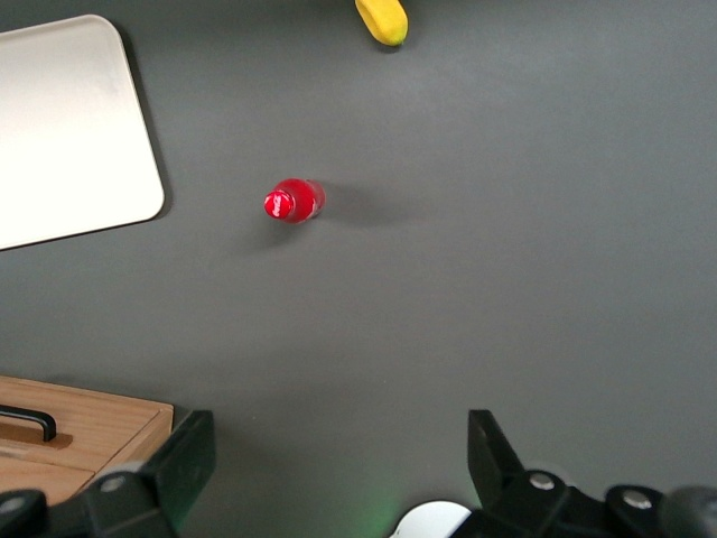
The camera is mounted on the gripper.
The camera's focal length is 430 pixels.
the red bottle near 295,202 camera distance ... 444mm
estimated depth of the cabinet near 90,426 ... 562mm
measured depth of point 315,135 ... 584mm
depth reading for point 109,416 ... 592mm
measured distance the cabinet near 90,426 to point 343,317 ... 364mm
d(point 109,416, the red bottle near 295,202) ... 419mm
